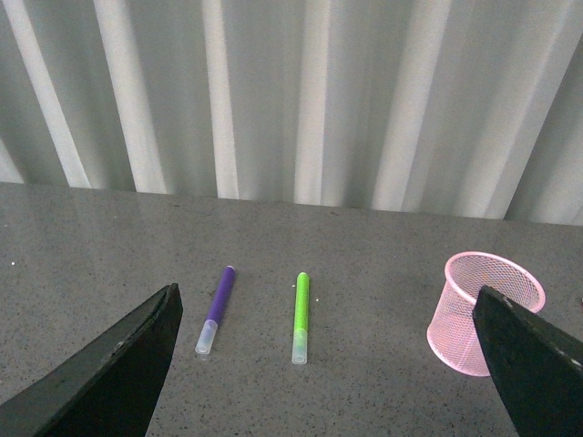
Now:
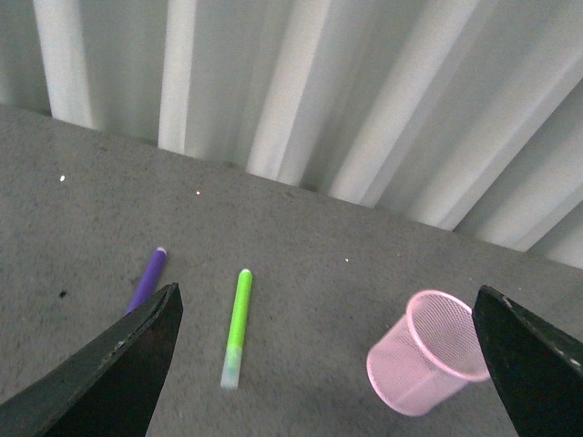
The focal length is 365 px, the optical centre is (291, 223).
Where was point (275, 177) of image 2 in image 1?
[319, 201]
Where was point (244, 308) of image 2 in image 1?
[304, 301]
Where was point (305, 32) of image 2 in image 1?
[315, 74]
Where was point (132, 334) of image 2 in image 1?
on the gripper
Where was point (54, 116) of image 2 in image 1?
[138, 191]
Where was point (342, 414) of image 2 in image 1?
[408, 378]
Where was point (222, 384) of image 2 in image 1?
[293, 361]
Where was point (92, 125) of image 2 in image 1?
[166, 190]
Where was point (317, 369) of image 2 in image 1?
[378, 344]
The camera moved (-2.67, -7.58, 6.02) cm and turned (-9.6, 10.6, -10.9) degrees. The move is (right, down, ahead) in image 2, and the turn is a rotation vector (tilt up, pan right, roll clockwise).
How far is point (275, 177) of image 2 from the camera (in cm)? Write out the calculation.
Same point in image 1: (319, 201)
Lens distortion: small
Corrected for the turn = (319, 201) rotated by (9.6, -10.6, 10.9) degrees = (261, 138)
Shift in y = 138 - 177 = -39 px
Pixels from centre = 138 - 223 = -85 px
Depth = (focal length * move down - pixels from centre * move ahead) / shift = (365 * (-7.58) - (-85) * 6.02) / (-39) = (-2766.7 - (-511.7)) / (-39) = -2255 / (-39) = 57.8 cm
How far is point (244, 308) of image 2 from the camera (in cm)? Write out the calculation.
Same point in image 1: (304, 301)
Lens distortion: small
Corrected for the turn = (304, 301) rotated by (9.6, -10.6, 10.9) degrees = (228, 234)
Shift in y = 234 - 308 = -74 px
Pixels from centre = 234 - 223 = 11 px
Depth = (focal length * move down - pixels from centre * move ahead) / shift = (365 * (-7.58) - 11 * 6.02) / (-74) = (-2766.7 - 66.22) / (-74) = -2832.92 / (-74) = 38.3 cm
